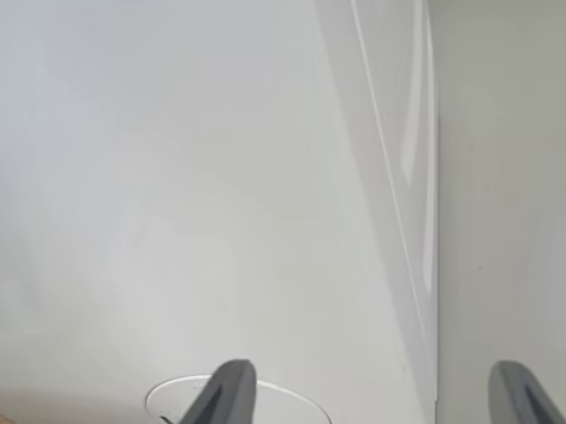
**Question:** distance pixel (501,288) and pixel (21,232)
[A] 0.623 m [B] 0.325 m
**Answer:** B

**Question:** I want to know how far pixel (395,358) is from the camera.
[A] 0.412 m [B] 0.676 m [C] 0.153 m [D] 0.251 m
**Answer:** D

**Question:** Report the depth value at pixel (238,16).
[A] 0.243 m [B] 0.152 m [C] 0.391 m
**Answer:** B

**Question:** Checking: how far is pixel (256,43) from my camera right now?
[A] 0.156 m [B] 0.077 m [C] 0.314 m
**Answer:** A

